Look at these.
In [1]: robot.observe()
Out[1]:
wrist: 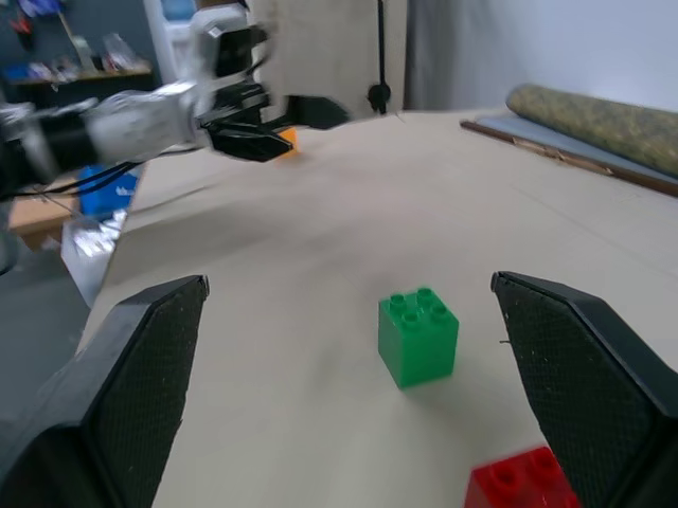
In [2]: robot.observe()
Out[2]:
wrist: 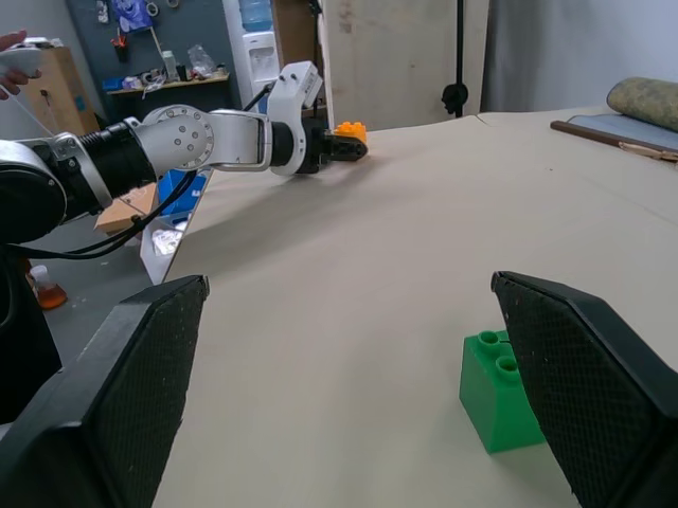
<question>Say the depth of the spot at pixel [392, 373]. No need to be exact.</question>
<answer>about 22 centimetres</answer>
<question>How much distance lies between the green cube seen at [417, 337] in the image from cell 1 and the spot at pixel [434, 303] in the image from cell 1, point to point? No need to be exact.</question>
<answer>about 2 centimetres</answer>
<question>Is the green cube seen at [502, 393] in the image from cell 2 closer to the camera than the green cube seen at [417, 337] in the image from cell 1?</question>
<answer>yes</answer>
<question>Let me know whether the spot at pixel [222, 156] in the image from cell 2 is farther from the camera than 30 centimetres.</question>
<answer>yes</answer>
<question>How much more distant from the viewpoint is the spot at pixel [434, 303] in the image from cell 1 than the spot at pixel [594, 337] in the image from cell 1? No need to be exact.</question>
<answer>about 15 centimetres</answer>
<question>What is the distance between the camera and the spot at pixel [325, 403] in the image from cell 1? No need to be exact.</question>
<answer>about 21 centimetres</answer>
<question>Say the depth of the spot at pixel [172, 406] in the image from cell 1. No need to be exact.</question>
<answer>about 8 centimetres</answer>
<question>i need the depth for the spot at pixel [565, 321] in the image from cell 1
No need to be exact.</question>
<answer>about 7 centimetres</answer>
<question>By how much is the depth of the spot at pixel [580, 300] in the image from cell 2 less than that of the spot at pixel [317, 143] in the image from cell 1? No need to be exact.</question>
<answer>53 centimetres</answer>
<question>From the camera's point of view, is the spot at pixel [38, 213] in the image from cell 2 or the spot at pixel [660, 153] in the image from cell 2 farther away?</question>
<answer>the spot at pixel [660, 153] in the image from cell 2</answer>
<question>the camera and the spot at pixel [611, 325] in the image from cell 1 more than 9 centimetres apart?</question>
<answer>no</answer>
